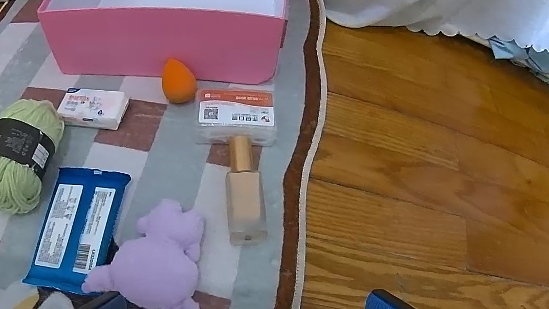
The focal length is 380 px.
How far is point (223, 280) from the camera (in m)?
0.345
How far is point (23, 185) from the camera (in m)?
0.316
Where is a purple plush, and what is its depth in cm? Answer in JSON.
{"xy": [160, 263], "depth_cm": 32.4}
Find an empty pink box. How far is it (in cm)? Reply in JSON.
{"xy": [168, 38], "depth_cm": 35.3}
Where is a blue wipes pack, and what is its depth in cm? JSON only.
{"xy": [78, 224], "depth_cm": 34.2}
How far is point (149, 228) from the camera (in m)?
0.349
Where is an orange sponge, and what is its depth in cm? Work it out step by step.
Pixel: (177, 80)
Edges: (161, 81), (196, 81)
Size in pixels = 196 - 161 = 35 px
Actual size: about 3.9 cm
Depth = focal length * actual size / size in pixels = 380 * 3.9 / 35 = 42.3 cm
